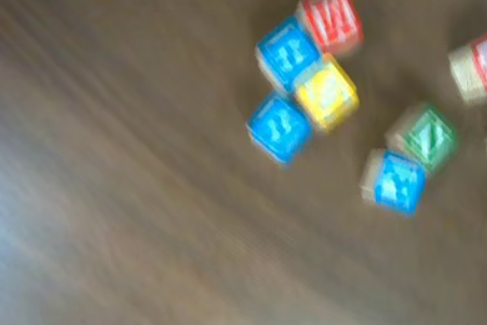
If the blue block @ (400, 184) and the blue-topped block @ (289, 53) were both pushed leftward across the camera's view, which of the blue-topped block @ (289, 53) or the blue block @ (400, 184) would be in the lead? the blue-topped block
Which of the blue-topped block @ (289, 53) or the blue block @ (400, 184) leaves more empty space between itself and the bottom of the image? the blue-topped block
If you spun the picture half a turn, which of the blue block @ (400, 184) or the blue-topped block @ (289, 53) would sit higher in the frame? the blue block
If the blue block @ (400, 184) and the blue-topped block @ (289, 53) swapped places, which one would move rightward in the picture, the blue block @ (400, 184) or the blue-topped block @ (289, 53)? the blue-topped block
